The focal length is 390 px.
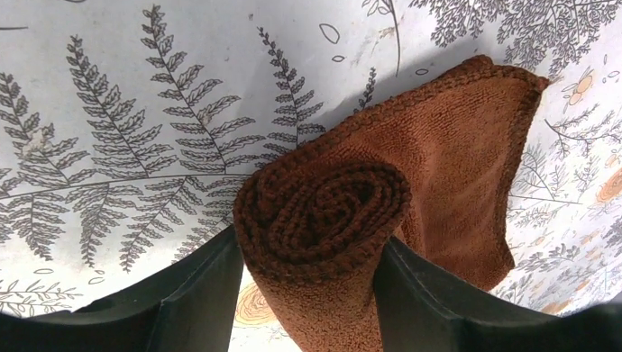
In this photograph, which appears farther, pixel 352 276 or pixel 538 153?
pixel 538 153

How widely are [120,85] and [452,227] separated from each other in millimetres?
161

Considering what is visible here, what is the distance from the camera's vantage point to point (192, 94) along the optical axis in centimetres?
11.1

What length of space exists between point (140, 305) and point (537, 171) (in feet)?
0.762

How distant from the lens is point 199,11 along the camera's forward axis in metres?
0.099

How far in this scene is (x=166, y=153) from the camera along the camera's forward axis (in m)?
0.119

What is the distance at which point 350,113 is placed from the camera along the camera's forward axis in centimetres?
14.1

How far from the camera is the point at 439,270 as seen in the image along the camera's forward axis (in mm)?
98

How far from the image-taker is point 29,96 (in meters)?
0.094

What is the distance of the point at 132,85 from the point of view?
103 millimetres

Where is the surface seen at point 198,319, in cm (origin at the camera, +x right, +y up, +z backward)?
(-2.6, -3.4, -9.1)

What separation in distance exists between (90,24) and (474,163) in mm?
151

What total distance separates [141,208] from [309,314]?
0.066 meters

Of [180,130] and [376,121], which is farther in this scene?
[376,121]

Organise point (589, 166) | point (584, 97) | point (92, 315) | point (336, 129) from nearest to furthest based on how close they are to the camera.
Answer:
point (92, 315) → point (336, 129) → point (584, 97) → point (589, 166)

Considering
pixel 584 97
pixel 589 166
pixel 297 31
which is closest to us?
pixel 297 31

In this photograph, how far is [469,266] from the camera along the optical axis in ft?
0.730

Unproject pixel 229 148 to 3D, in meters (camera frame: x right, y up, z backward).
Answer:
(-0.027, 0.009, -0.128)

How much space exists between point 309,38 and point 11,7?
7.2cm

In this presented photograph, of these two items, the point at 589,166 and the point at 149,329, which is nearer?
the point at 149,329

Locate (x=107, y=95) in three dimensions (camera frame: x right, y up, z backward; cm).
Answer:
(-5.3, 2.1, -10.2)

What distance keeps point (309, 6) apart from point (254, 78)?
1.02 inches

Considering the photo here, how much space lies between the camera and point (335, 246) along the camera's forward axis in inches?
4.84
